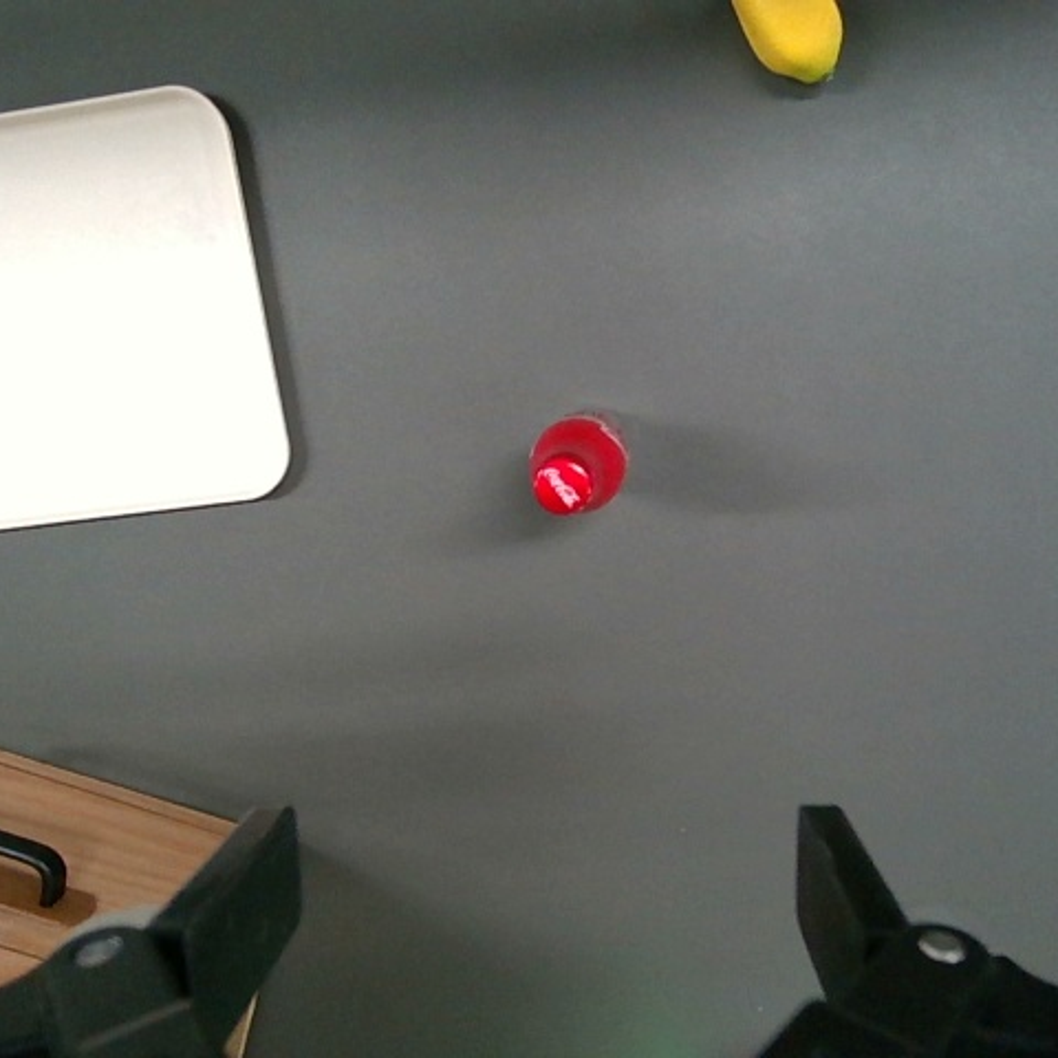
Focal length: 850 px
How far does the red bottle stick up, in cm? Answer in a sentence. Its top is 17.6 cm up.
